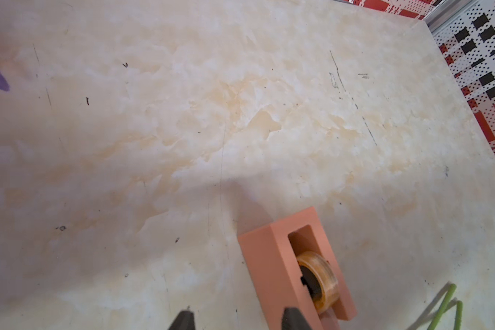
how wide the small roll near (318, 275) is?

0.020 m

